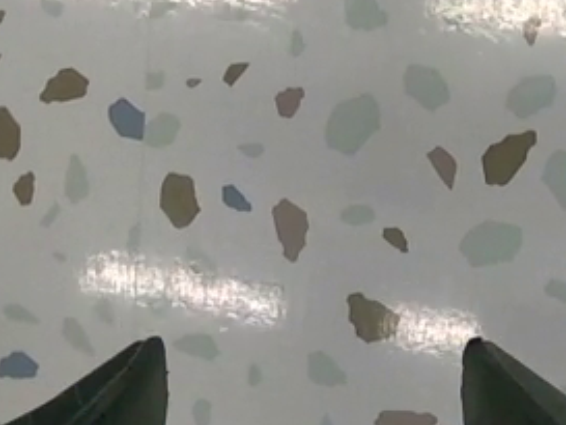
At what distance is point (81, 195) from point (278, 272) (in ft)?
0.252

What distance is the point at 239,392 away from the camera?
0.290 m

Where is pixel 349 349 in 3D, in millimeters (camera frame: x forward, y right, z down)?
(276, 23, 47)

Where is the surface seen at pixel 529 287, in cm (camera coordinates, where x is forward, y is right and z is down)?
(25.6, 7.9, 2.4)

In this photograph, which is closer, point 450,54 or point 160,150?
point 450,54

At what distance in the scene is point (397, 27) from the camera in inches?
10.08

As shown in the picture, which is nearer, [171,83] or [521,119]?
[521,119]

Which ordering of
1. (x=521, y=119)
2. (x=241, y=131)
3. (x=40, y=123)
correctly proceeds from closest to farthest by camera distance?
(x=521, y=119), (x=241, y=131), (x=40, y=123)

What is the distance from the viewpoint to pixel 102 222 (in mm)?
295

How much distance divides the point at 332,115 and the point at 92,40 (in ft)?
0.288

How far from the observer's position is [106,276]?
29.8 centimetres

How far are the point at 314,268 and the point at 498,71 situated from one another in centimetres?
8.7

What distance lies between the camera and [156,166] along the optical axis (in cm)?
28.6

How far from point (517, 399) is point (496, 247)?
0.151 metres

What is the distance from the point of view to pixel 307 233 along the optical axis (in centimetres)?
27.4

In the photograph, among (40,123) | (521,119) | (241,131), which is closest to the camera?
(521,119)

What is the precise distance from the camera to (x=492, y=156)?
25.3cm

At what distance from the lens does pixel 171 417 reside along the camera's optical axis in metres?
0.299

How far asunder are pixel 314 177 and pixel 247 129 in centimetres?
2.7

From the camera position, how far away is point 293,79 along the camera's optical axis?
26.8cm

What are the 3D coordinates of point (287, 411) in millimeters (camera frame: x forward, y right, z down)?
(286, 1, 70)

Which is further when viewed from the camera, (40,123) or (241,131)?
(40,123)
